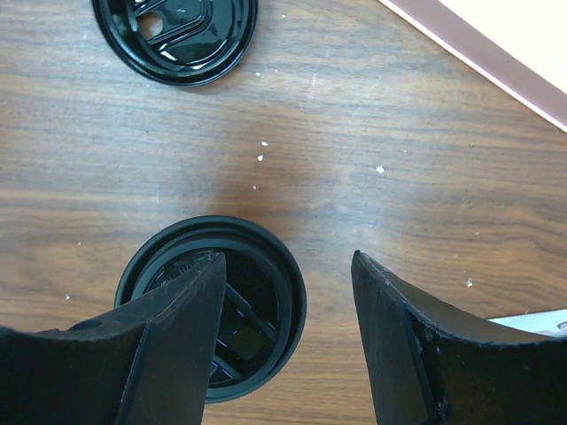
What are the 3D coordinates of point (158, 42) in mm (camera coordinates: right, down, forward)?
(-79, -105, 206)

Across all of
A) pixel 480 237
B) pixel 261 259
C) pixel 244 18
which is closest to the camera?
pixel 261 259

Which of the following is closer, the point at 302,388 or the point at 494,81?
the point at 494,81

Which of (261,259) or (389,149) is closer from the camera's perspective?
(261,259)

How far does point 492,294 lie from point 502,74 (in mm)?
168

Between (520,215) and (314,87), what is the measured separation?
0.598 feet

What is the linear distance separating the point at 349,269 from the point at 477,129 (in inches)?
5.32

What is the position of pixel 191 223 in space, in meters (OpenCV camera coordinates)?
(-0.045, 0.003, 0.160)

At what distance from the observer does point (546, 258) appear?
273mm

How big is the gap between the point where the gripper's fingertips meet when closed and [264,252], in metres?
0.010

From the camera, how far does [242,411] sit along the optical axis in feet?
1.001

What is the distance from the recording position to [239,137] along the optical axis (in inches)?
9.27

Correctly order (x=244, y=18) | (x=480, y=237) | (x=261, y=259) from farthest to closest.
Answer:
(x=480, y=237)
(x=244, y=18)
(x=261, y=259)

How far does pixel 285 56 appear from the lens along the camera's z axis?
0.727 ft

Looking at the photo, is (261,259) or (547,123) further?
(547,123)

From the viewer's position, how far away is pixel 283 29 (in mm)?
217

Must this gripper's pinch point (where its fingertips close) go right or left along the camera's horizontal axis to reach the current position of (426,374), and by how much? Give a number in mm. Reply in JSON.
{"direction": "right", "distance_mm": 29}

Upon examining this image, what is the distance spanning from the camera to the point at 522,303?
0.285 metres

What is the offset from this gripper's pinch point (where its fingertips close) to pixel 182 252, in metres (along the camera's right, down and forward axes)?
(-0.046, -0.003, 0.002)

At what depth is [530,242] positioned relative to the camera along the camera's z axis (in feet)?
0.880

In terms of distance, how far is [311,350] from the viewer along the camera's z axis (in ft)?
0.948

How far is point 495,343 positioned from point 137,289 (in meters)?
0.142

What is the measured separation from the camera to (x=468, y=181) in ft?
0.825

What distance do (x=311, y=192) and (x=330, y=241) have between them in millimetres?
40

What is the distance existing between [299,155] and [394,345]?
17.1cm

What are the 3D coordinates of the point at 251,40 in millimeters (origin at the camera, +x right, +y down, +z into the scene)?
(-25, -112, 218)

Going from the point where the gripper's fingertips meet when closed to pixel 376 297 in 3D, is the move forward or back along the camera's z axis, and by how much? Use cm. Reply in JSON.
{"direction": "back", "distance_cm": 4.1}
